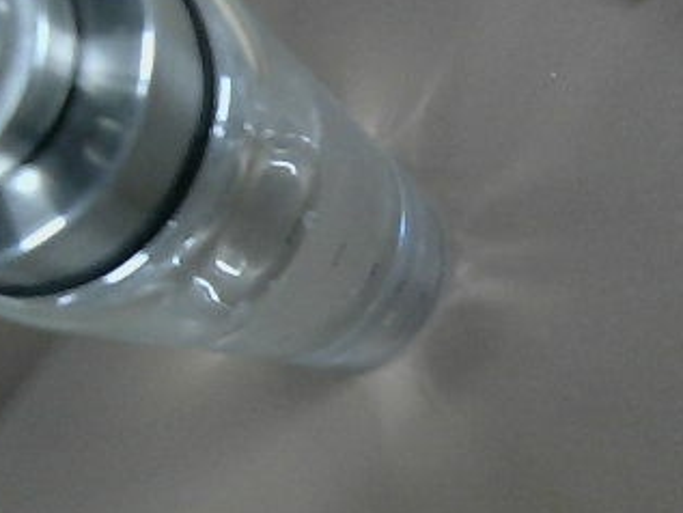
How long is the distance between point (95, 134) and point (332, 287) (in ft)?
0.26

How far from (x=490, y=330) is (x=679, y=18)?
9.9 cm

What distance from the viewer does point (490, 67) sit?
0.28 m

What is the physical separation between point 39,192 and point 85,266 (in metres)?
0.01

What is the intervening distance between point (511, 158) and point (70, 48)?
6.82 inches

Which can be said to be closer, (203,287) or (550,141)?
(203,287)

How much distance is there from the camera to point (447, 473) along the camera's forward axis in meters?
0.27

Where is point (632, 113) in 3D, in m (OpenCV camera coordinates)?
(0.079, -0.039, 0.267)

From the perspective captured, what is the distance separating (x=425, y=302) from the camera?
26.5 cm

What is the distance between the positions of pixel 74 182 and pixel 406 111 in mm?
174

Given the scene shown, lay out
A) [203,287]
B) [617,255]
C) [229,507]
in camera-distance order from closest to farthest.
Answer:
[203,287]
[617,255]
[229,507]

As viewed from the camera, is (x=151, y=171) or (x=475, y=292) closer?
(x=151, y=171)

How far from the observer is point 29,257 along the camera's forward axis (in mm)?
125

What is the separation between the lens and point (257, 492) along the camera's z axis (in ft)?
0.93

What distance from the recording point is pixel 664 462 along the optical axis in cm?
25.3

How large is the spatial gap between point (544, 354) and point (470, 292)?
0.087 ft

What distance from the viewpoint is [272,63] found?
0.517ft

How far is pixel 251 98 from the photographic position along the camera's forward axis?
145mm

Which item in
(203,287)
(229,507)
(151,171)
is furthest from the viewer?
(229,507)

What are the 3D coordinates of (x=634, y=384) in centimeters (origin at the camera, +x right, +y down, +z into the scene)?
(7.8, 3.4, 25.8)

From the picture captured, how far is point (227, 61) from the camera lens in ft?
0.46

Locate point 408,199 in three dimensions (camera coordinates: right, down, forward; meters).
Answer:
(0.016, -0.014, 0.239)
